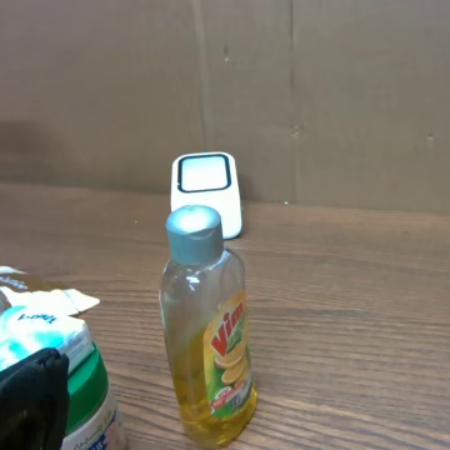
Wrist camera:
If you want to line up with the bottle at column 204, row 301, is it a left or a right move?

Left, I think.

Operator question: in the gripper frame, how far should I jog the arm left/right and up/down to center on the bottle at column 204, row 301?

It's 4.8cm left and 6.8cm down.

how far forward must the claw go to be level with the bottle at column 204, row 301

Approx. 12.3cm.

